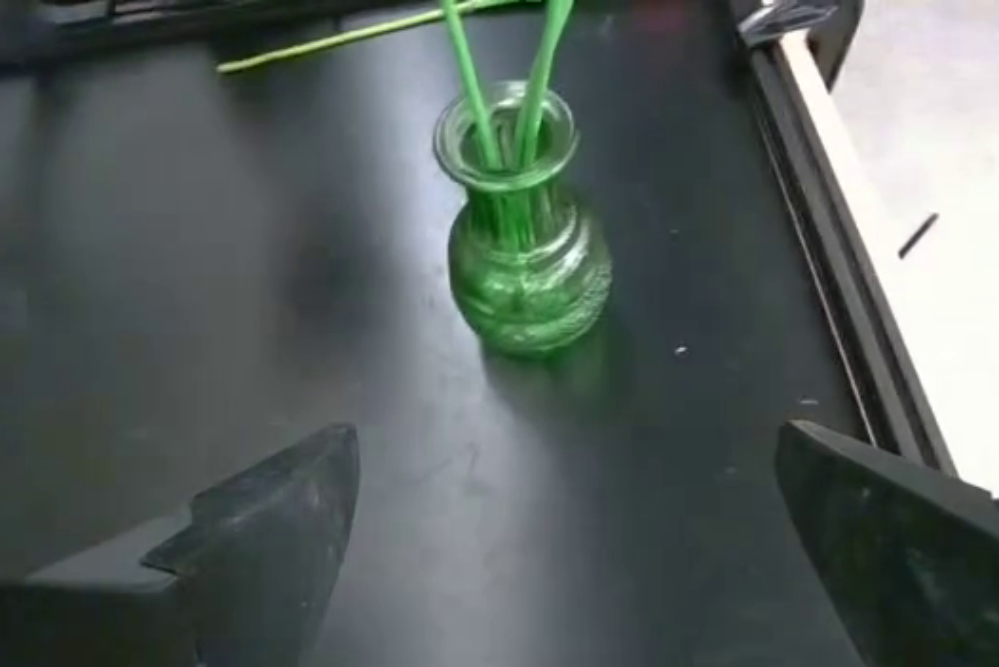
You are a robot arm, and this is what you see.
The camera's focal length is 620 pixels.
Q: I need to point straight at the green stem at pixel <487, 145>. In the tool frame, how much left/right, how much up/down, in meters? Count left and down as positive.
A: +0.023, -0.045
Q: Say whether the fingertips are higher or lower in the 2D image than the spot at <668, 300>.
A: Lower
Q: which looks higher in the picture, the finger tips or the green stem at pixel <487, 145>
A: The green stem at pixel <487, 145>
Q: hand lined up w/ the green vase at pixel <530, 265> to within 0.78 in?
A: Yes
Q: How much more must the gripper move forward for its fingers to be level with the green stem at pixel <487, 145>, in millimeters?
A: 133
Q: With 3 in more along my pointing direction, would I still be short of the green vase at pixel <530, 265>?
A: Yes
